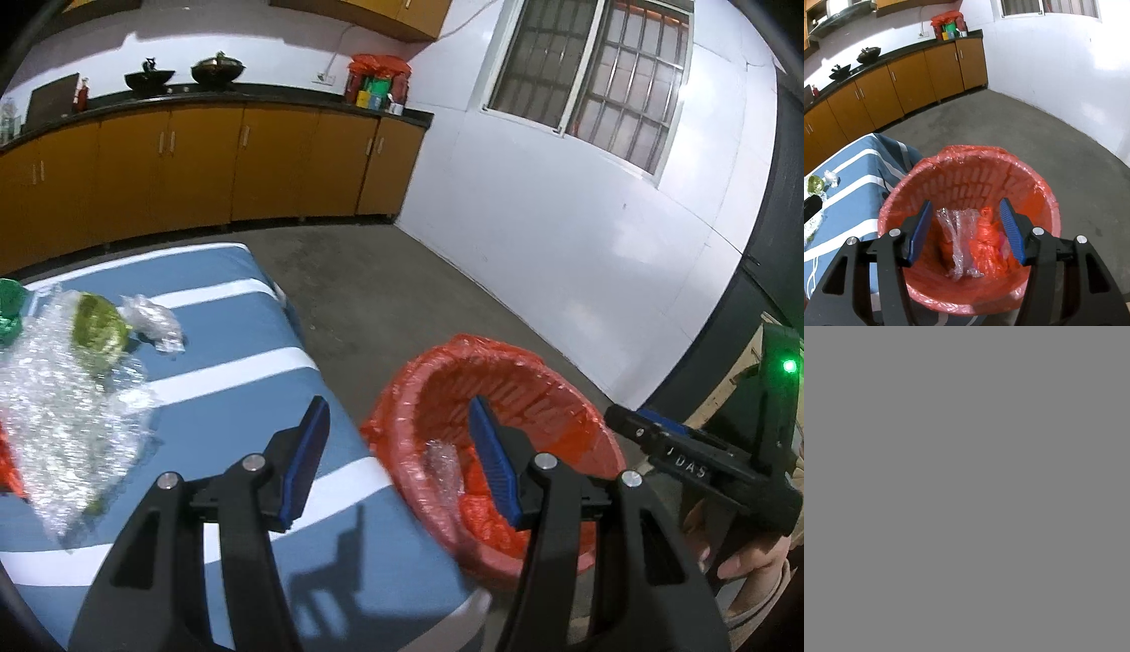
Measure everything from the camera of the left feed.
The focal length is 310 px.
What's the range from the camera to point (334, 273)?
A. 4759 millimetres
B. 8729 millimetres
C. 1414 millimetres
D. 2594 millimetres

C

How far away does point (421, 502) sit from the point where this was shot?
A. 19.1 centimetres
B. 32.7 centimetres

A

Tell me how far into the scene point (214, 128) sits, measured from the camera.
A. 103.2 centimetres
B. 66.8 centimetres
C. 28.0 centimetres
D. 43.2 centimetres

A

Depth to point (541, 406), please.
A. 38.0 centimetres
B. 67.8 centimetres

A

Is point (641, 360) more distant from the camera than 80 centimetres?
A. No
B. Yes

B

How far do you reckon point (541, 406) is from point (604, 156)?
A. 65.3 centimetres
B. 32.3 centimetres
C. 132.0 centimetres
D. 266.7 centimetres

C

